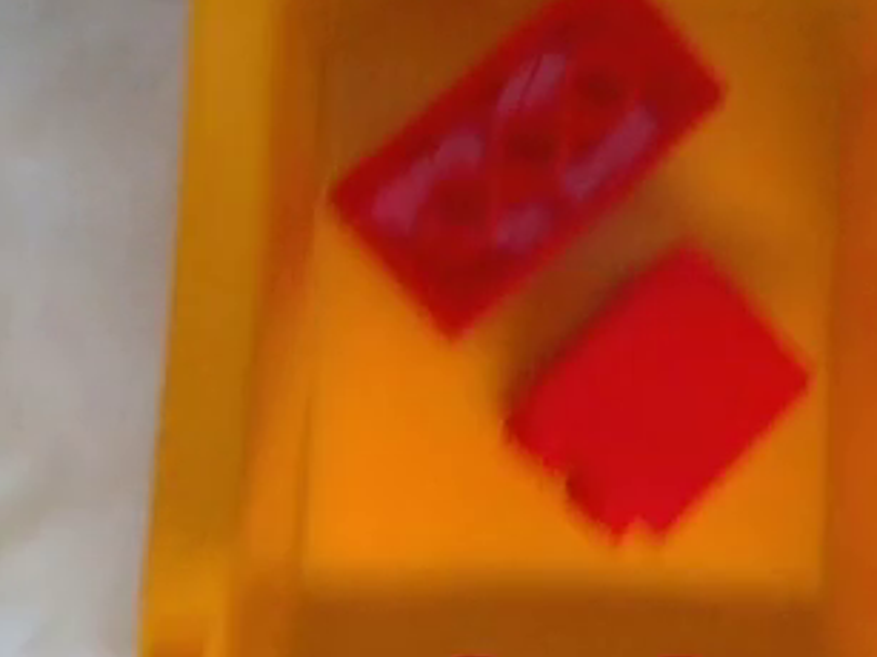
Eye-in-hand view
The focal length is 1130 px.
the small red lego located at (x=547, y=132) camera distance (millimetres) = 186
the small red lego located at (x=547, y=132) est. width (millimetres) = 31
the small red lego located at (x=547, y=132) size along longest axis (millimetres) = 63
